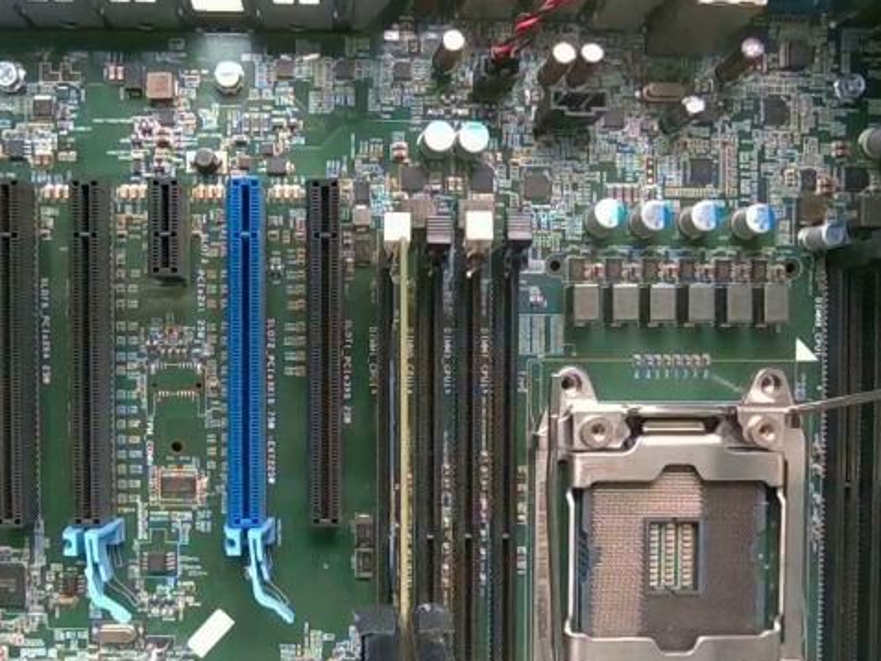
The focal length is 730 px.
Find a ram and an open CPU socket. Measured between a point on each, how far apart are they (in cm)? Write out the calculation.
Ram: pixel (403, 412), depth ≈ 18.1 cm
Open CPU socket: pixel (684, 543), depth ≈ 19.9 cm
Difference across the image ≈ 8.7 cm
Depth difference = 19.9 - 18.1 = 1.8 cm
Straight-line distance = √(difference across the image² + depth difference²) = √(8.7² + 1.8²) = 8.9 cm
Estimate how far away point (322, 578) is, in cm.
19.8
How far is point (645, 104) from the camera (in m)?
0.20
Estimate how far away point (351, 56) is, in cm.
19.6
